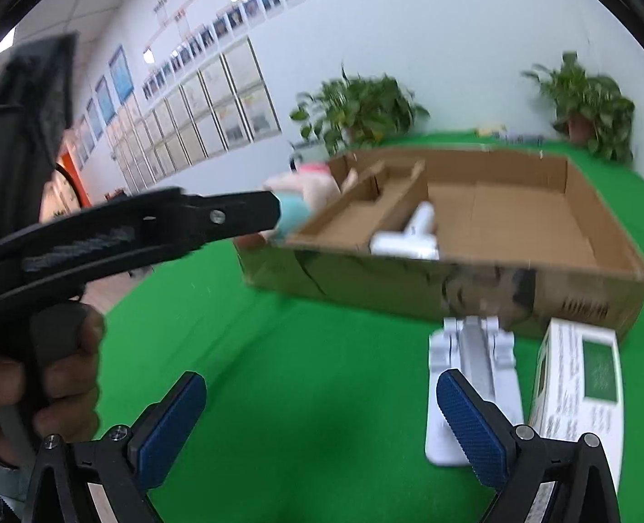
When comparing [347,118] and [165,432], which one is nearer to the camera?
[165,432]

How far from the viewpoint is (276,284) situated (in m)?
0.331

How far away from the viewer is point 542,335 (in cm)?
17.9

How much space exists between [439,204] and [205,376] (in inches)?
17.14

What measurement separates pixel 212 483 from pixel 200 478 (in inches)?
0.49

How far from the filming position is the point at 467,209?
41.2cm

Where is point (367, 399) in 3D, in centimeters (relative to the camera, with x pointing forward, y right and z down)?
(19.2, 3.5, 10.3)

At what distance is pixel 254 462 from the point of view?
15.2cm

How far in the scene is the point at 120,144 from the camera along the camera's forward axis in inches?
118.66

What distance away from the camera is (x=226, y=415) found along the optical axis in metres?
0.197

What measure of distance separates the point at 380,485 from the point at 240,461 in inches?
3.88

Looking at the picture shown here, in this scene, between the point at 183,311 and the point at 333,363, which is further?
the point at 183,311

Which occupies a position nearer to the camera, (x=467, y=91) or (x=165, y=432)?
(x=165, y=432)

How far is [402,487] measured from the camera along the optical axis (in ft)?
0.399

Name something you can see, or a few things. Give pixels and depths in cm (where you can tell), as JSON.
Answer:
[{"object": "white folding stand", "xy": [470, 367], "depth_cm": 16.7}, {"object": "shallow cardboard box", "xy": [561, 289], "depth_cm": 15.1}, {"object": "plush pig", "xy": [295, 198], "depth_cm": 33.8}, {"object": "white hair dryer", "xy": [411, 239], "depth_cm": 25.6}, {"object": "green label", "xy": [599, 371]}]

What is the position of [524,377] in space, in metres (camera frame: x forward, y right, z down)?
(0.164, 0.160, 0.086)

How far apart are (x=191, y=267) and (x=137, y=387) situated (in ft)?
0.912

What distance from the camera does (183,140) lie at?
2.321 m
